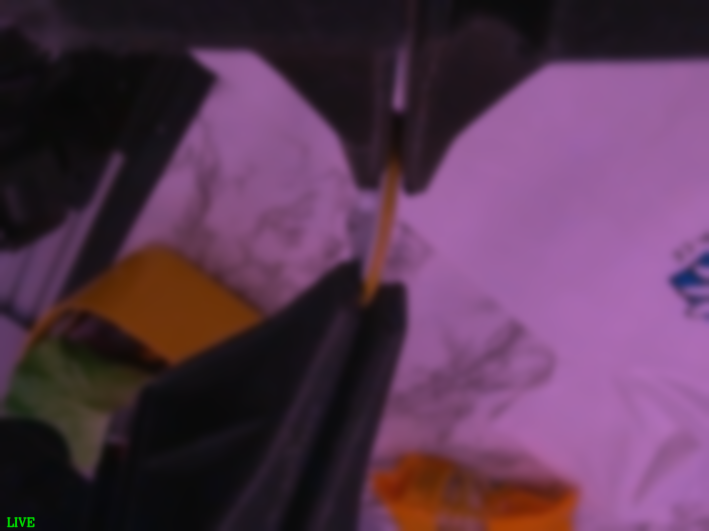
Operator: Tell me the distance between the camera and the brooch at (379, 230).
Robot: ~13.5 cm
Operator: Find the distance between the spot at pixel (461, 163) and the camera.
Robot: ~49.4 cm
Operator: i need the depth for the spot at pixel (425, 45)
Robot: ~7.1 cm
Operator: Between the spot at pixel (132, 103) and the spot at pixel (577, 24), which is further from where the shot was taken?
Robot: the spot at pixel (132, 103)
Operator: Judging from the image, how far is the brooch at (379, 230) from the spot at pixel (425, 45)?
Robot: ~6.6 cm
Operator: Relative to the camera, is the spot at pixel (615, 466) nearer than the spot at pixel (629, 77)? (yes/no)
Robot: no
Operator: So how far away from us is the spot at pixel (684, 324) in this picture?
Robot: ~51.4 cm
